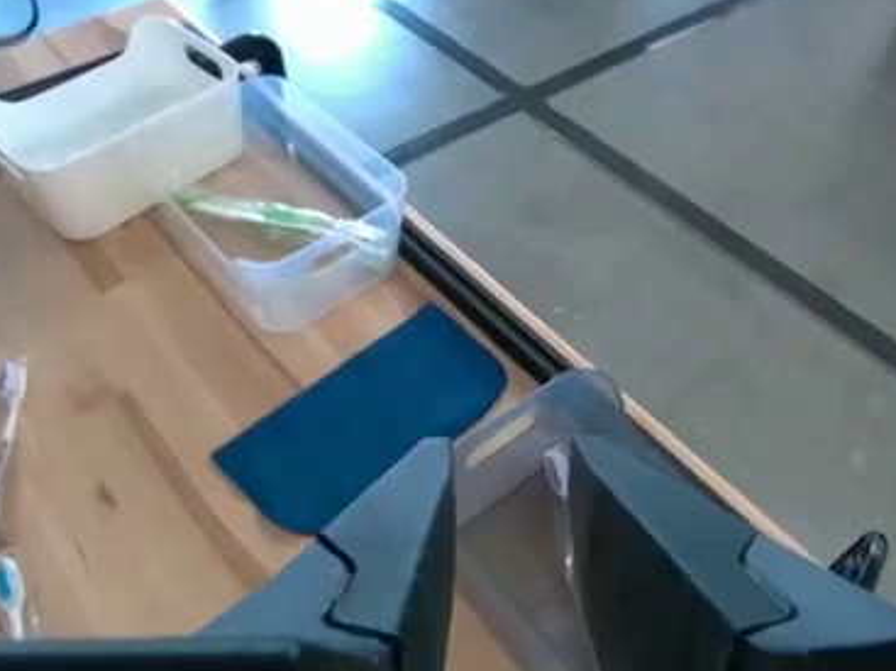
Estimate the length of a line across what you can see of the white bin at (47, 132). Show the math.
Actual size ≈ 19.1 cm
Edge pixels: (8, 175), (237, 77)
Size in the image = √((237 - 8)² + (175 - 77)²) = 249 px
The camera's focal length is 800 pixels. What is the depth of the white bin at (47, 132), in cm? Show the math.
Distance = focal length · actual size / size in the image = 800 · 19.1 / 249 = 61.4 cm
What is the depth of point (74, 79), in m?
0.688
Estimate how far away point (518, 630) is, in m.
0.452
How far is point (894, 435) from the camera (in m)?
1.555
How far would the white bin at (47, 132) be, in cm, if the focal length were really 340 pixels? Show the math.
Distance = focal length · actual size / size in the image = 340 · 19.1 / 249 = 26.1 cm
